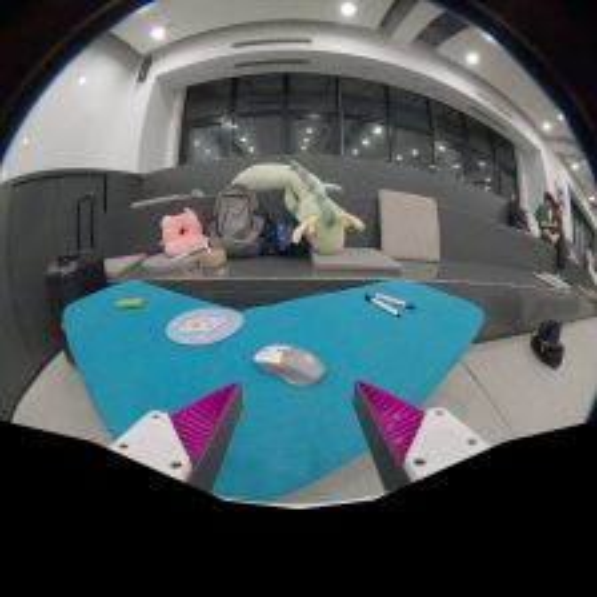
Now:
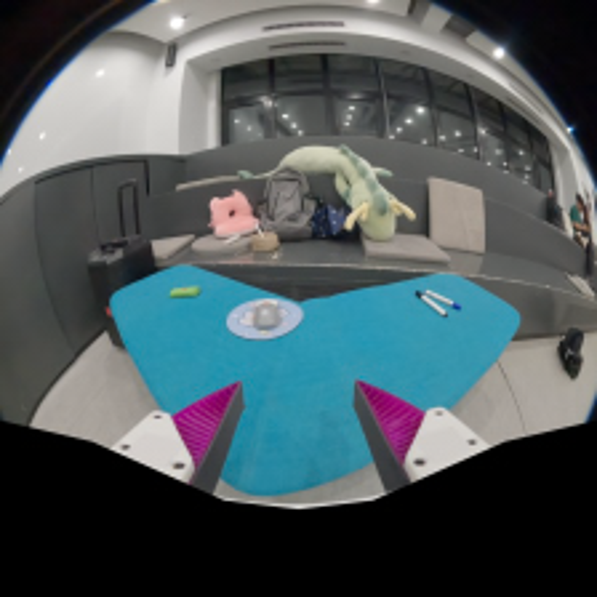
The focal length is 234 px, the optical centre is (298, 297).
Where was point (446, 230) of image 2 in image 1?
[398, 241]
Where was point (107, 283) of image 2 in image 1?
[61, 297]
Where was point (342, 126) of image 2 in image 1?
[298, 149]
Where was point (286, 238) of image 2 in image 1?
[234, 254]
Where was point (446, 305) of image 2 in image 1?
[398, 305]
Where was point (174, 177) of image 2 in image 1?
[130, 195]
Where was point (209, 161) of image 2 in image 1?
[165, 180]
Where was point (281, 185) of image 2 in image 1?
[230, 201]
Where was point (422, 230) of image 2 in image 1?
[373, 243]
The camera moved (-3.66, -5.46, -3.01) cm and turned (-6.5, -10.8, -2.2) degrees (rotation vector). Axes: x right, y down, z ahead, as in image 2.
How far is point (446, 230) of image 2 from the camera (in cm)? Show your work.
Match in image 1: (398, 241)
Lens distortion: too large to triangulate
Depth ≈ 125.2 cm
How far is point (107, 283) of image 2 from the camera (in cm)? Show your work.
Match in image 1: (61, 297)
Lens distortion: too large to triangulate
Depth ≈ 80.9 cm
